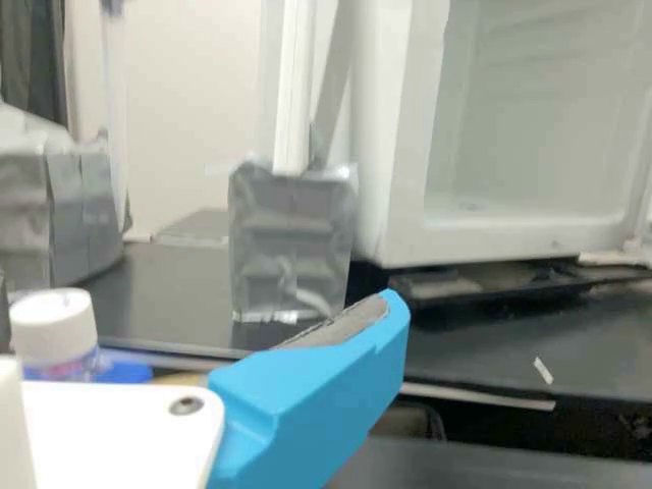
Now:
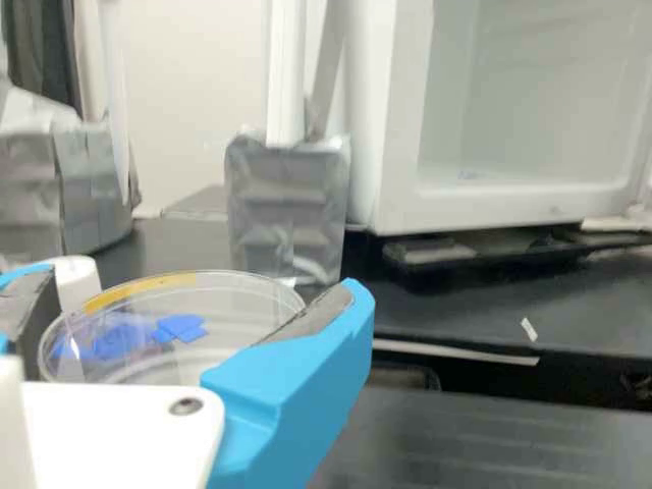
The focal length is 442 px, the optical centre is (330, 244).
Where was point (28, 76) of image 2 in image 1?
[13, 92]
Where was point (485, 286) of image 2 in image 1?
[491, 322]
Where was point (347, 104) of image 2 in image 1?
[352, 133]
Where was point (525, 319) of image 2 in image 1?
[537, 359]
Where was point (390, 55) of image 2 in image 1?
[400, 88]
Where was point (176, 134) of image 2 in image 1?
[164, 154]
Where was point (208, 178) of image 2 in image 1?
[200, 201]
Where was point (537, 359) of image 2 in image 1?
[553, 403]
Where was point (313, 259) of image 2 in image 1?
[316, 291]
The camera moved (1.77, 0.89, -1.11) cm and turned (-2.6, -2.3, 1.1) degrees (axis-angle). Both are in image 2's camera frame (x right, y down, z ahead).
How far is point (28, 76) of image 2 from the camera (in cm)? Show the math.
In image 1: (13, 92)
Lens distortion: small
With the camera's turn undone = (13, 92) rotated by (2.6, 2.3, -1.1) degrees = (31, 80)
Disparity in y = 80 - 76 = 4 px, too small to triangulate
Depth: about 127.8 cm
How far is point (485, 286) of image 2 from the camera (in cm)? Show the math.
In image 1: (491, 322)
Lens distortion: small
With the camera's turn undone = (491, 322) rotated by (2.6, 2.3, -1.1) degrees = (512, 299)
Disparity in x = 512 - 485 = 27 px
Pixels from centre = 512 - 330 = 182 px
Depth = (focal length * move right - pixels from centre * move ahead) / disparity = (442 * 1.77 - 182 * (-1.11)) / 27 = (782.34 - (-202.02)) / 27 = 984.36 / 27 = 36.5 cm
